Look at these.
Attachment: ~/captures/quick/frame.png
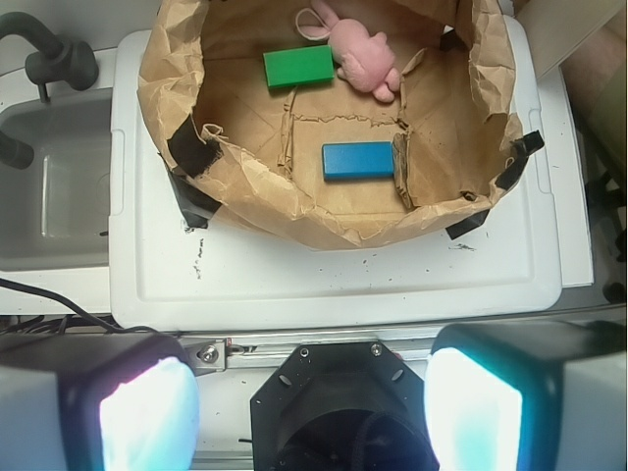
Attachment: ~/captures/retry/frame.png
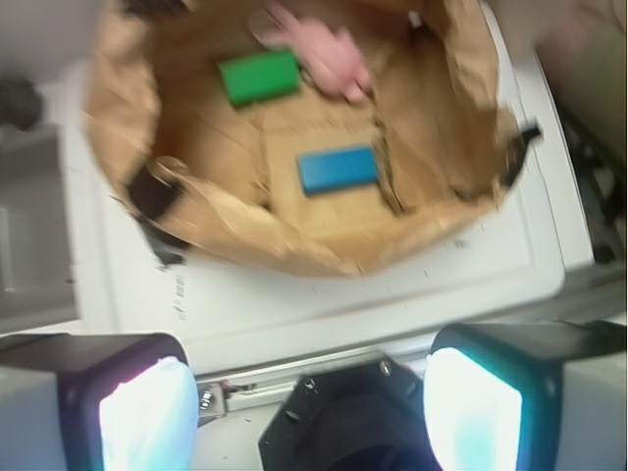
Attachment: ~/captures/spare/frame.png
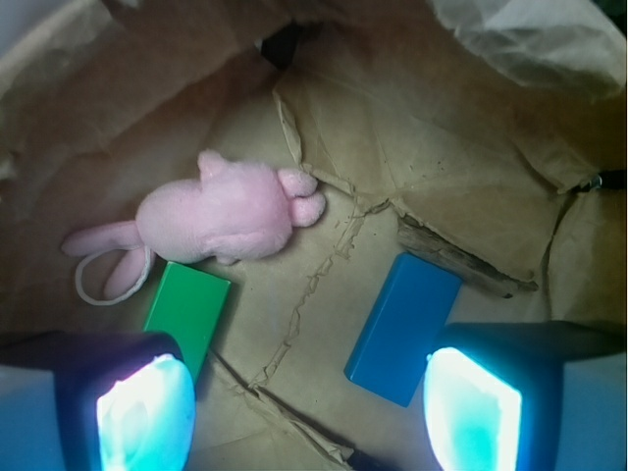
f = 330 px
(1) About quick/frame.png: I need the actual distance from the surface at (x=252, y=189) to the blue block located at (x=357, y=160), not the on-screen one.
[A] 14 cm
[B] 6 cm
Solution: [A] 14 cm
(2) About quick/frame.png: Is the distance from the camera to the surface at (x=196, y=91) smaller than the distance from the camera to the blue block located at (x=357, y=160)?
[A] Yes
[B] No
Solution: [A] Yes
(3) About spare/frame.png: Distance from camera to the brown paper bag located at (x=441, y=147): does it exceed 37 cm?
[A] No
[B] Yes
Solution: [A] No
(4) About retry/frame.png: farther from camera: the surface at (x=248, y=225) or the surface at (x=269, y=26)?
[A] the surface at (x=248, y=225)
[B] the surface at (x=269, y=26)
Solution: [B] the surface at (x=269, y=26)
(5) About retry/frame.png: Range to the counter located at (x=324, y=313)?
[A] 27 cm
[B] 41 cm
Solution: [A] 27 cm
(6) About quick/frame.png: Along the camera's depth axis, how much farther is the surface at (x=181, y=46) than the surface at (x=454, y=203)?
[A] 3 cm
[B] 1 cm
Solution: [A] 3 cm
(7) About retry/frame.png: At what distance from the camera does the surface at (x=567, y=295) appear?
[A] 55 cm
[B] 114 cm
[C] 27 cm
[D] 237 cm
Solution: [C] 27 cm
